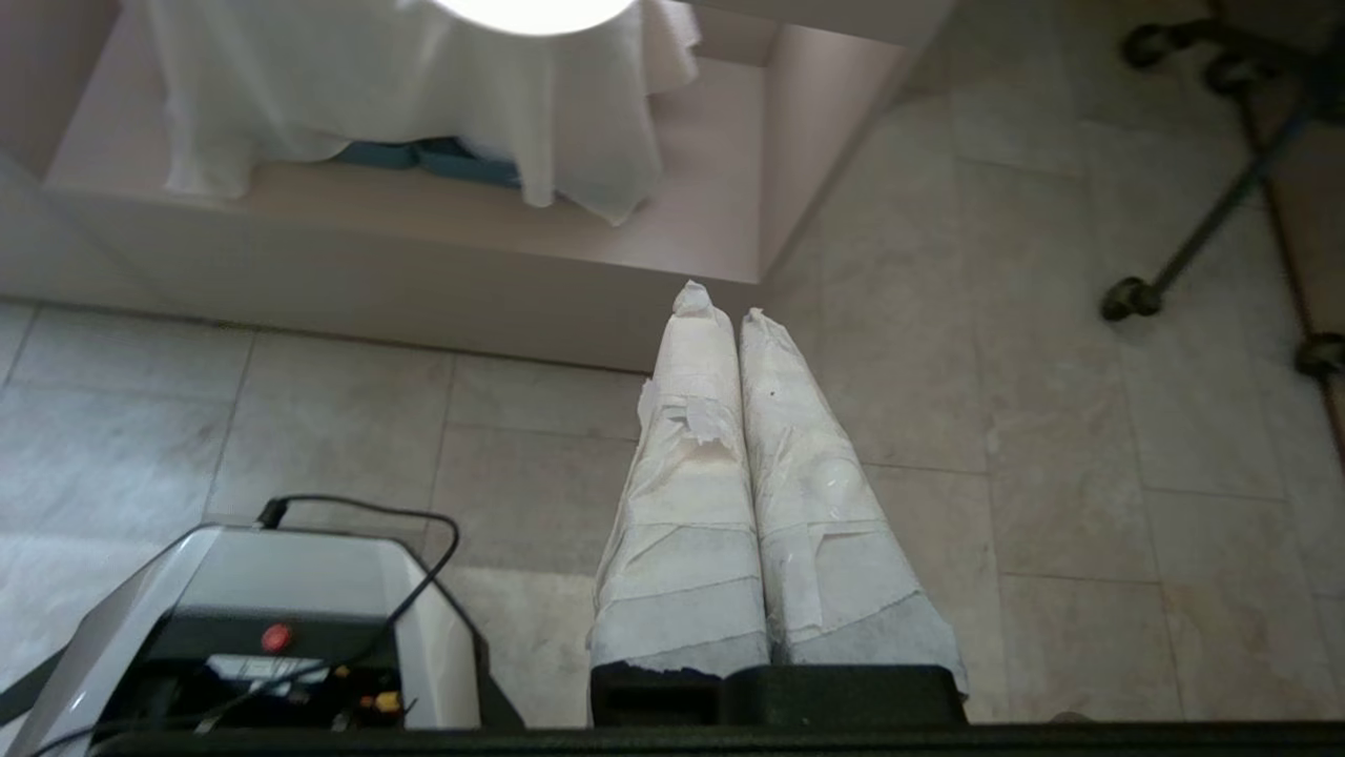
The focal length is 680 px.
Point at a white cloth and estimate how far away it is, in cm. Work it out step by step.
Location: (301, 77)
Endpoints: (166, 111), (647, 111)
Apparent span = 647 - 166 = 481 px
Physical span ≈ 51.3 cm
Distance = focal length · physical span / apparent span = 680 · 51.3 / 481 = 72.5 cm
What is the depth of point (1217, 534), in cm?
133.5
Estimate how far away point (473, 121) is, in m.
0.73
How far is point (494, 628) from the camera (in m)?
1.07
